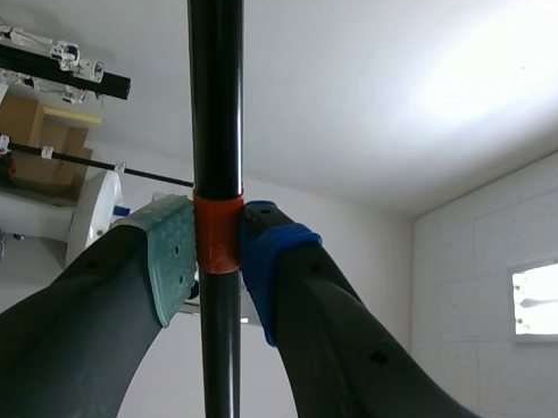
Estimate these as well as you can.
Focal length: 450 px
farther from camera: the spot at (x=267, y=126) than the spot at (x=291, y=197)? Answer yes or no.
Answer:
No
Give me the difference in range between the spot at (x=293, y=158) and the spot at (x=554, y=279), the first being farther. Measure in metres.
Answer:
0.52
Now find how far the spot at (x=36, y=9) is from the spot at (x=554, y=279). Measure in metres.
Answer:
2.19
